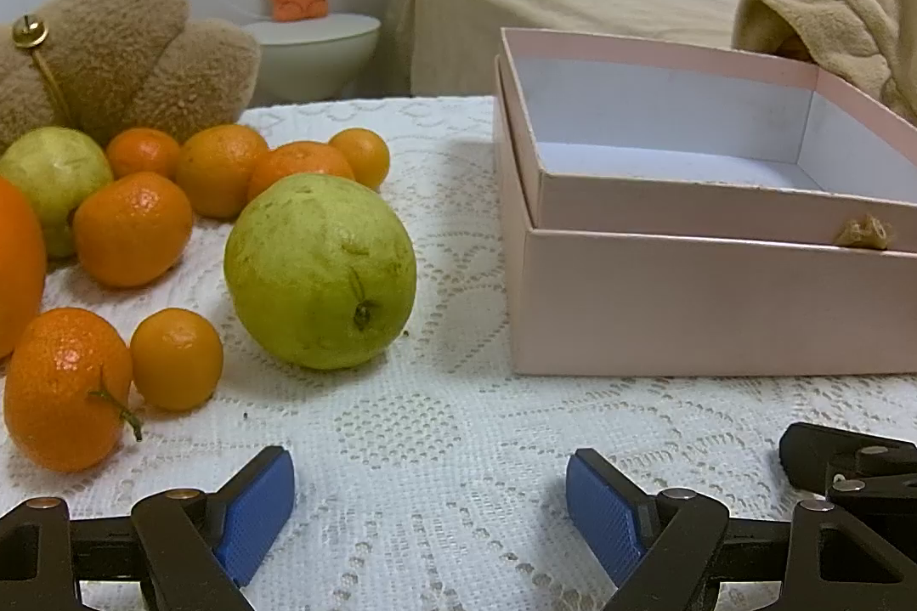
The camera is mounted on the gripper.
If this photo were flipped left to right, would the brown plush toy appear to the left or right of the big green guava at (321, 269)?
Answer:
right
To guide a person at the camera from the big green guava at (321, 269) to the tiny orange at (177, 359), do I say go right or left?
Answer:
left
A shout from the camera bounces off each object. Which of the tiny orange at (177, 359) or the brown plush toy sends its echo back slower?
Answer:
the brown plush toy
